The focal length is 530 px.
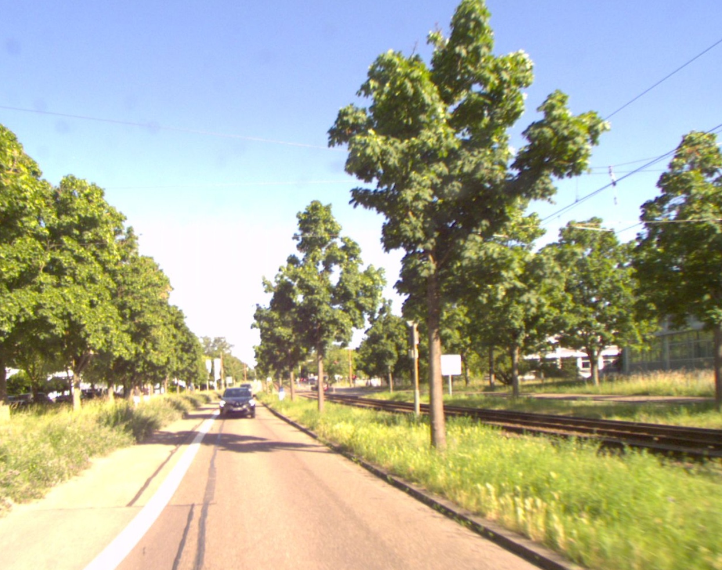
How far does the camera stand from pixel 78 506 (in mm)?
6491

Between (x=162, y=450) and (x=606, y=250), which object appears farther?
(x=606, y=250)

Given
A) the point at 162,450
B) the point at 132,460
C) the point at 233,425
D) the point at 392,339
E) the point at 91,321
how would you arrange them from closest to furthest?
the point at 132,460 < the point at 162,450 < the point at 91,321 < the point at 233,425 < the point at 392,339

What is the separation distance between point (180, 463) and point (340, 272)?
13.2 meters

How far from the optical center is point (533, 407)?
2673cm

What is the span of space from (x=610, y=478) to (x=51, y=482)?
815cm

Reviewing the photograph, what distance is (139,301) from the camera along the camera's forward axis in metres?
29.1

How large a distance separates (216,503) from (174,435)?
1114 centimetres

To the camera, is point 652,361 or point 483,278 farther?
point 652,361

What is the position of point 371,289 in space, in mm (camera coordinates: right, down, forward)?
(218, 268, 23291)

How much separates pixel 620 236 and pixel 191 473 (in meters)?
44.6

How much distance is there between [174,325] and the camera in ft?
173

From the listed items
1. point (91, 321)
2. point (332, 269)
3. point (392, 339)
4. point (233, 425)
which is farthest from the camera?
point (392, 339)

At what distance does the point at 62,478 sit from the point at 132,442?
603cm

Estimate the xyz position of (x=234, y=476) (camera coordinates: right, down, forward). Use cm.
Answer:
(-229, 347, 903)

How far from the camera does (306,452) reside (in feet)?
40.5

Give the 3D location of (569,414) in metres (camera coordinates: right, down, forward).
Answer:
(8.15, 5.40, 23.38)

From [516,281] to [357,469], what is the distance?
163 inches

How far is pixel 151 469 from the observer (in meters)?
9.72

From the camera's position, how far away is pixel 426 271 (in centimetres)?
1027

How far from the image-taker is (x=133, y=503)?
6.77m

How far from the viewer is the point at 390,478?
8.49 meters

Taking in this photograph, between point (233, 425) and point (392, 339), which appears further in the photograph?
point (392, 339)
